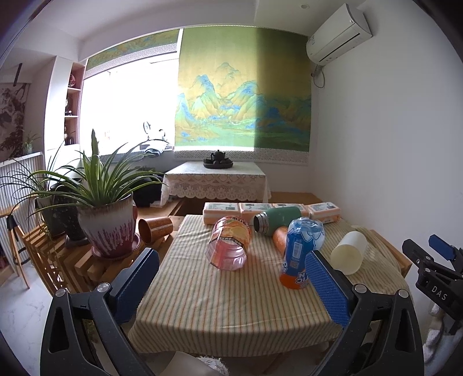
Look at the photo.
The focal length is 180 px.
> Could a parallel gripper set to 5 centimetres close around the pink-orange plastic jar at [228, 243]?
no
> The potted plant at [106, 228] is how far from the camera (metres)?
0.30 metres
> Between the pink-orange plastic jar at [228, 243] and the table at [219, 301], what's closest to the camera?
the table
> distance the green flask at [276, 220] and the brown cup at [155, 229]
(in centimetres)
31 centimetres
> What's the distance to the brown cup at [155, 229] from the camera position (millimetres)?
434 millimetres
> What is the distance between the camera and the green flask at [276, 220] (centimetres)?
44 centimetres
